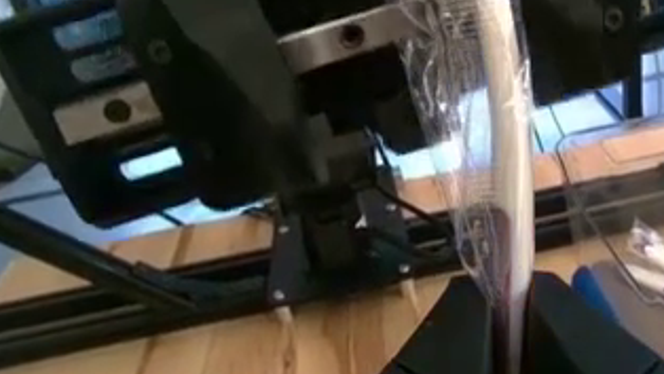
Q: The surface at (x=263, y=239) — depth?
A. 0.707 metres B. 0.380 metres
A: A. 0.707 metres
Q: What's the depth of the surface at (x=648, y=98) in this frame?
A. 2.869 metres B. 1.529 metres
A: A. 2.869 metres
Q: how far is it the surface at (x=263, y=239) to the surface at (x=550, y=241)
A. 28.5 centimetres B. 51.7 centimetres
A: A. 28.5 centimetres
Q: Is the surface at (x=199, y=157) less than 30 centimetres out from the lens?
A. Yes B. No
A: A. Yes
